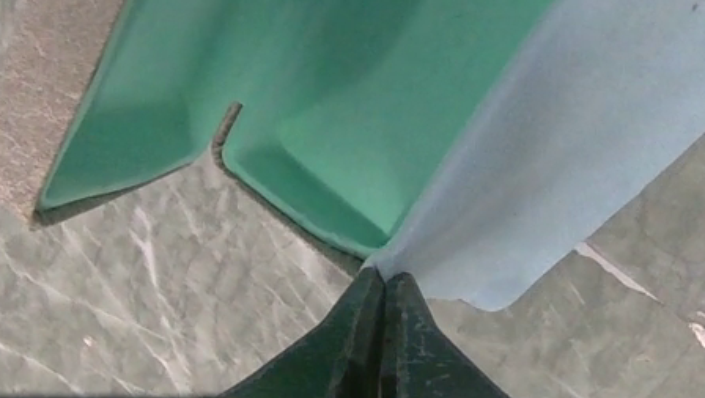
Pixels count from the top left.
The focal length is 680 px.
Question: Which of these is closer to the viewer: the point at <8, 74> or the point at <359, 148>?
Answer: The point at <8, 74>.

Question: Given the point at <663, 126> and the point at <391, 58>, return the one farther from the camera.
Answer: The point at <391, 58>.

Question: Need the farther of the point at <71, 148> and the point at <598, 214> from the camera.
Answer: The point at <598, 214>.

